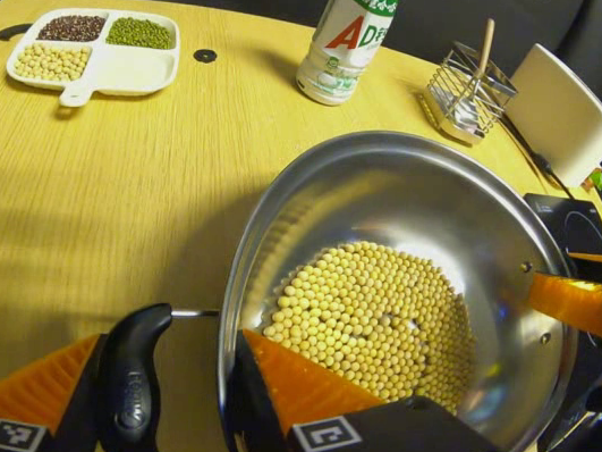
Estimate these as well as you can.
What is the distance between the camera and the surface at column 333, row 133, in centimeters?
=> 33.8 cm
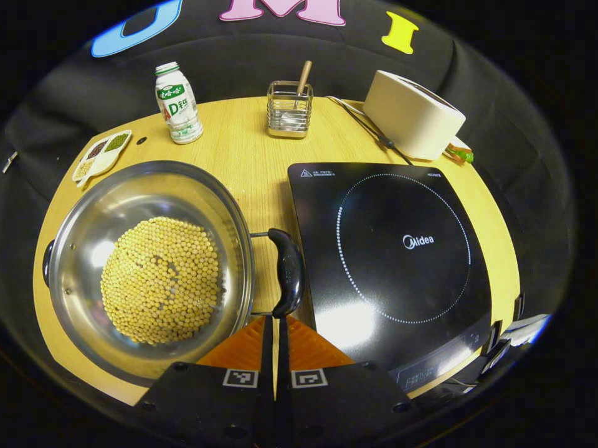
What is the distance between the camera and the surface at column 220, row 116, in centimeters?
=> 37.0 cm
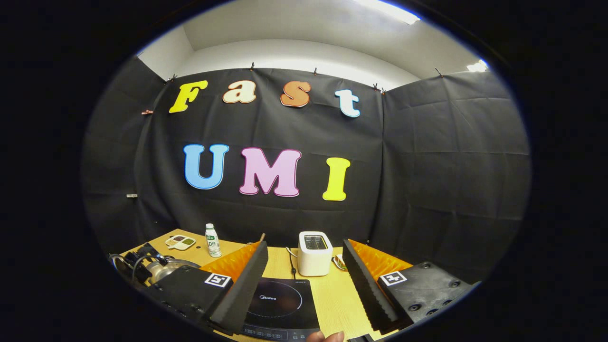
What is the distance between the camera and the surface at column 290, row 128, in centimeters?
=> 95.6 cm
